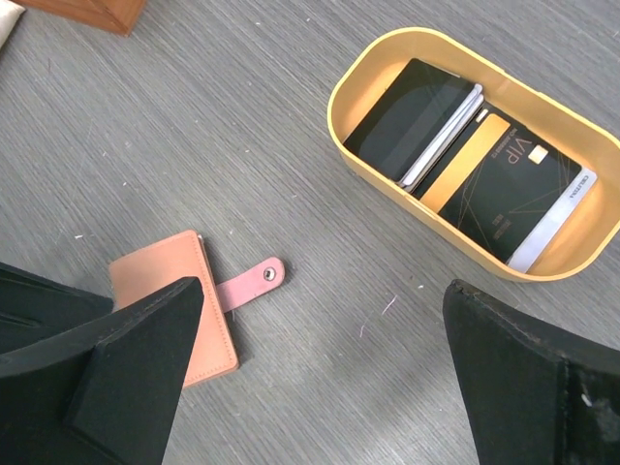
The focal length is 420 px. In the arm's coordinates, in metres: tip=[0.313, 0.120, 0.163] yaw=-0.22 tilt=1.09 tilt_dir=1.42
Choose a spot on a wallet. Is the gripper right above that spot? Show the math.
Wallet: at (170, 261)
Where the gripper would land: (352, 308)
Error right in the picture ≈ -0.130 m
Error up in the picture ≈ 0.035 m
Picture right, in the arm's axes = (cos(yaw), sin(yaw)) = (cos(-0.22), sin(-0.22)) = (0.976, -0.218)
Picture up, in the arm's axes = (-sin(yaw), cos(yaw)) = (0.218, 0.976)
Move = error right × picture right + error up × picture up = -0.130 × (0.976, -0.218) + 0.035 × (0.218, 0.976) = (-0.119, 0.062) m
Goal = tip + move = (0.313, 0.120) + (-0.119, 0.062) = (0.194, 0.182) m
Distance to move = √((-0.119)² + 0.062²) = 0.134 m
Lined up (within 0.02 m)? 0.134 ≥ 0.02, so no
